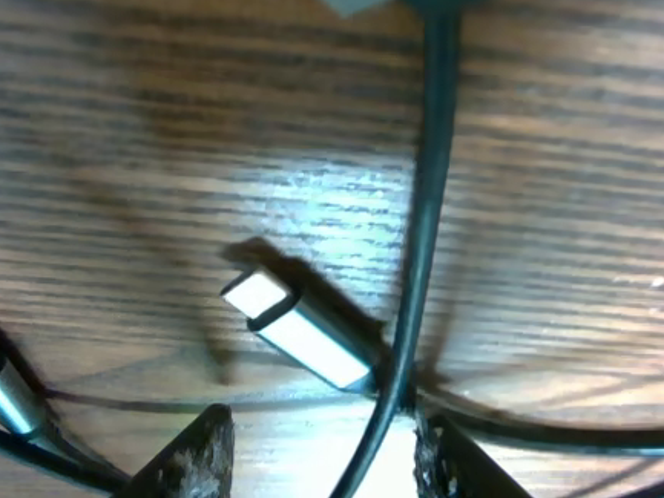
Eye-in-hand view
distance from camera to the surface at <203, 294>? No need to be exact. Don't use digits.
Eight centimetres.
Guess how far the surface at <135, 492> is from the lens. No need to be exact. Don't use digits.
Six centimetres.
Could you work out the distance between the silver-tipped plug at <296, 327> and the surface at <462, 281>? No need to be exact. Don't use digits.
Three centimetres.
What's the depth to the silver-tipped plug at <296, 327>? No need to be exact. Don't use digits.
Eight centimetres.
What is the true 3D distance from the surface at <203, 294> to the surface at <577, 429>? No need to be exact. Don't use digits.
Nine centimetres.
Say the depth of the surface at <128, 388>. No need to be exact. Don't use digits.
Ten centimetres.
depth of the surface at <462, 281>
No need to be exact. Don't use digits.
Eight centimetres.
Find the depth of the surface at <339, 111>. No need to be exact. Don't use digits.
Six centimetres.
